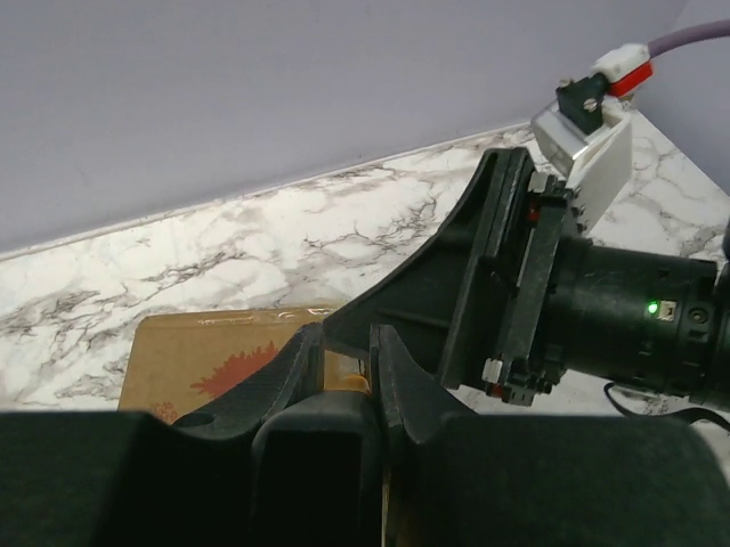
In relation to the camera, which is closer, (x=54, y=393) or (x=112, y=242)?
(x=54, y=393)

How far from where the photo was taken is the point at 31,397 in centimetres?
37.4

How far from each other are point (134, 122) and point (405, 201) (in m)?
0.273

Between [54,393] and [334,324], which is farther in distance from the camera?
[54,393]

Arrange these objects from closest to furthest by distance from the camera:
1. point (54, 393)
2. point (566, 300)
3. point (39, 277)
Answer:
1. point (566, 300)
2. point (54, 393)
3. point (39, 277)

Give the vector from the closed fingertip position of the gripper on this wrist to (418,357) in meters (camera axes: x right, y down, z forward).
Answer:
(0.028, 0.014, 0.041)

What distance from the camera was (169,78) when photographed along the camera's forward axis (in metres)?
0.377

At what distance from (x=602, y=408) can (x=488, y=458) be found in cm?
39.6

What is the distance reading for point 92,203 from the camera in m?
0.451

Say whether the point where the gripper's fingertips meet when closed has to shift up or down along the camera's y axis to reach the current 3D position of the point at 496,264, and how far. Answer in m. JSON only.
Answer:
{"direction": "up", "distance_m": 0.024}

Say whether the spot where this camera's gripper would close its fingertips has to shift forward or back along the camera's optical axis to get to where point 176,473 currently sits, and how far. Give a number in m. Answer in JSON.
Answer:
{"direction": "back", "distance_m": 0.118}

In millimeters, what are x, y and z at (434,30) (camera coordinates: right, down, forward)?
(62, -239, 425)

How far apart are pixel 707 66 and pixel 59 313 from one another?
29.00 inches

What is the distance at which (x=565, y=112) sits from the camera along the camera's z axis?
0.708 ft

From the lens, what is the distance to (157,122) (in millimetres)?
406

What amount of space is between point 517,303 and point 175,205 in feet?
1.384

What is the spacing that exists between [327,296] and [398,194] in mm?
149

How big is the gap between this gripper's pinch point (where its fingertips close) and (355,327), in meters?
0.065

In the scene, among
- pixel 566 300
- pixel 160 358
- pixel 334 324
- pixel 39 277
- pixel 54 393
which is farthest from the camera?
pixel 39 277

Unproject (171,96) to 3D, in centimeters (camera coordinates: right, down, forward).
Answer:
(-17.4, -16.1, 39.0)

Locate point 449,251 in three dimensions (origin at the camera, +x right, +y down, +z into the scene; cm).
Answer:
(3.5, -1.2, 19.4)

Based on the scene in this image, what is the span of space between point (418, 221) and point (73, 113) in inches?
12.91

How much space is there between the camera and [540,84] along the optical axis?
528 mm

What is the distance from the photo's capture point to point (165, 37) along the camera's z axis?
13.79 inches

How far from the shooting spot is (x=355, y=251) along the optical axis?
1.489 ft

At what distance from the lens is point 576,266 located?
182mm

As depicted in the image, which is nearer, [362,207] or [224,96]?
[224,96]
